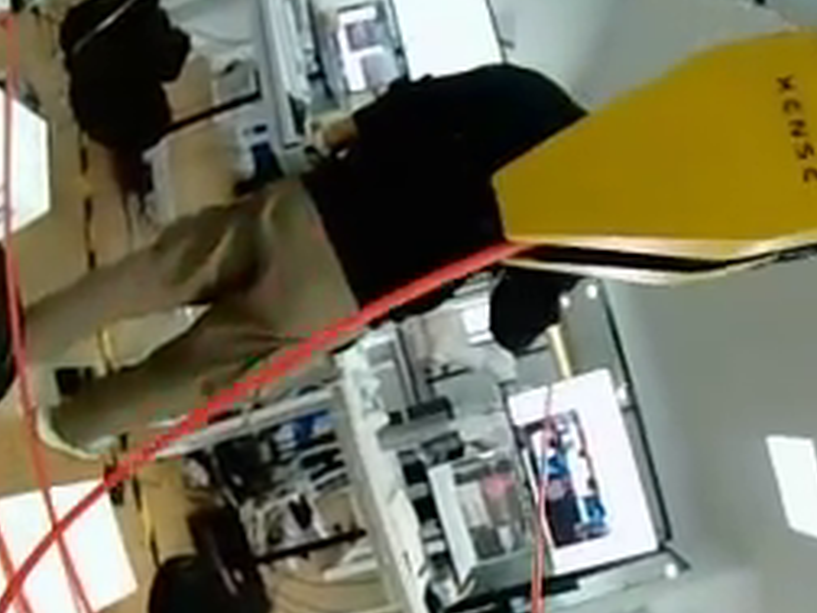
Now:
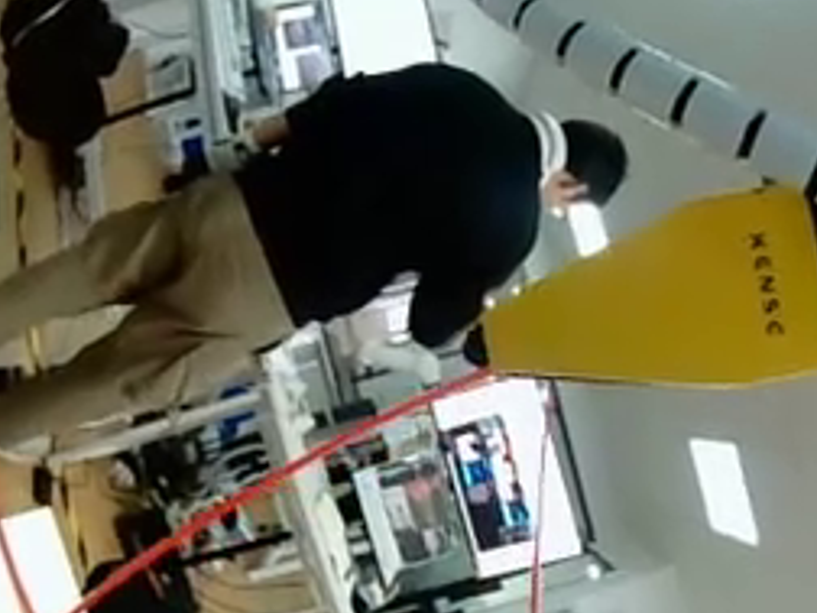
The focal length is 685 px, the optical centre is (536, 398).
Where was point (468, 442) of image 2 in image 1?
[544, 438]
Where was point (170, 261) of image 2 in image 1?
[245, 265]
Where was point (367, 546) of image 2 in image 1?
[442, 544]
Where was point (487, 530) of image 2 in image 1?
[563, 526]
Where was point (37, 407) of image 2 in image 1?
[108, 406]
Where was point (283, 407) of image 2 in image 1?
[357, 404]
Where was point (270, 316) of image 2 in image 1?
[342, 308]
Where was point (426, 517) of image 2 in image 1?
[501, 514]
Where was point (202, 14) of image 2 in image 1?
[263, 19]
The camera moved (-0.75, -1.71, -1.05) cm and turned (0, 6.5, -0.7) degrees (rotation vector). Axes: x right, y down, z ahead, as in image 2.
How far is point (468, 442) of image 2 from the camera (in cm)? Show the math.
Match in image 1: (544, 438)
Lens distortion: small
With the camera's turn undone = (544, 438) rotated by (0, -6.5, 0.7) degrees = (466, 438)
Shift in y = 438 - 442 = -4 px, too small to triangulate
Depth ≈ 220.5 cm
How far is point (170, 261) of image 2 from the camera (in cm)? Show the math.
Match in image 1: (245, 265)
Lens distortion: too large to triangulate
Depth ≈ 118.8 cm
